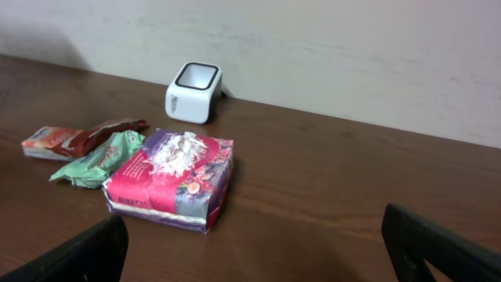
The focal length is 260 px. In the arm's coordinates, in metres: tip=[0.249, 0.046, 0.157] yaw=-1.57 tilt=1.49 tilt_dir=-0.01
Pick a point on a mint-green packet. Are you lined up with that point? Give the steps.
Mint-green packet: at (91, 168)
Going straight down, the gripper lands: below the picture
Error right in the picture ≈ -0.180 m
Error up in the picture ≈ 0.182 m
Picture right, in the arm's axes = (cos(yaw), sin(yaw)) = (cos(-1.57), sin(-1.57)) = (0.001, -1.000)
Picture up, in the arm's axes = (-sin(yaw), cos(yaw)) = (1.000, 0.001)
Move = error right × picture right + error up × picture up = -0.180 × (0.001, -1.000) + 0.182 × (1.000, 0.001) = (0.182, 0.180) m
New position = tip + move = (0.249, 0.046) + (0.182, 0.180) = (0.431, 0.226) m
Length of the move = √(0.182² + 0.180²) = 0.256 m
Lined up (within 0.02 m)? 0.256 ≥ 0.02, so no
